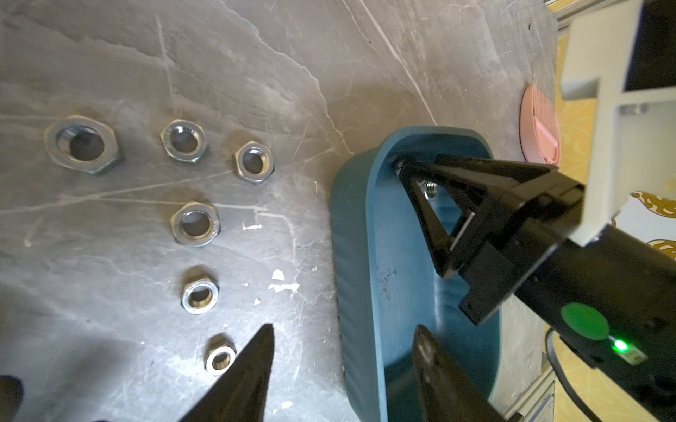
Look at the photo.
Prompt: Going 9.2 cm along the direction the fingers point: short of the hex nut at x=200, y=291 still?
Response: no

Prompt: Going 4.2 cm along the direction the fingers point: short of the small nut at x=254, y=160 still?
Response: yes

Prompt: Which way should you move, and how far in each direction, so you point directly at the small nut at x=254, y=160?
Response: left: 5.8 cm / up: 4.0 cm

